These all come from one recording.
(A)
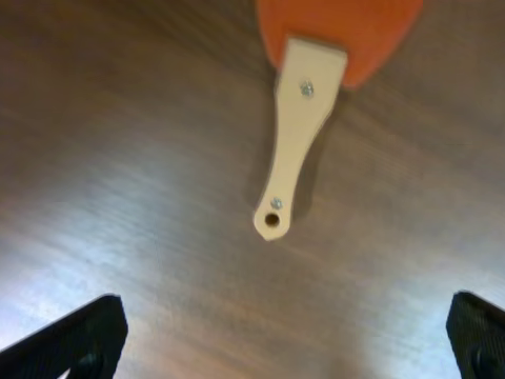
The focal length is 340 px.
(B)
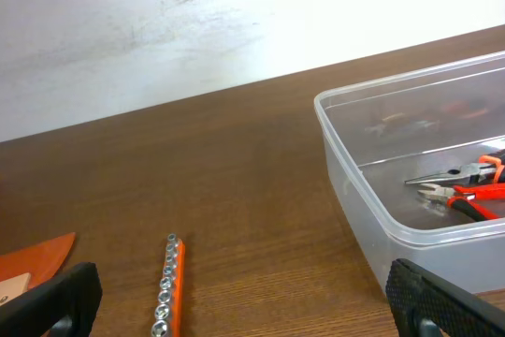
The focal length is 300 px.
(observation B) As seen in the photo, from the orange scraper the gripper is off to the right.
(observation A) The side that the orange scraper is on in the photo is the right.
